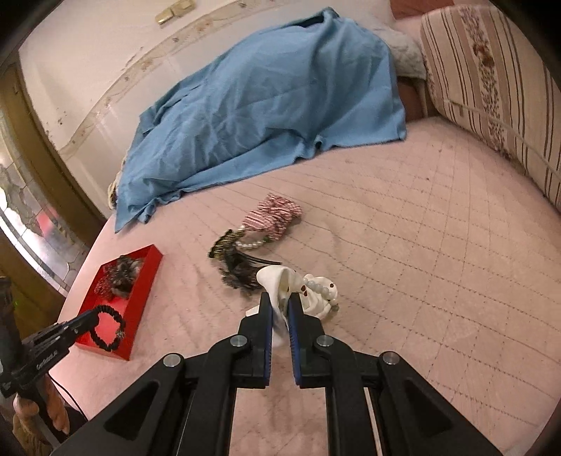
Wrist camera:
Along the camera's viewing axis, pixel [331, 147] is 0.462 metres out.
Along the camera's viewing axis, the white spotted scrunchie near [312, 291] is 0.144 metres out.
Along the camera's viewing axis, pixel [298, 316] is 0.094 metres out.
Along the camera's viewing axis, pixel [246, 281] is 0.260 metres out.
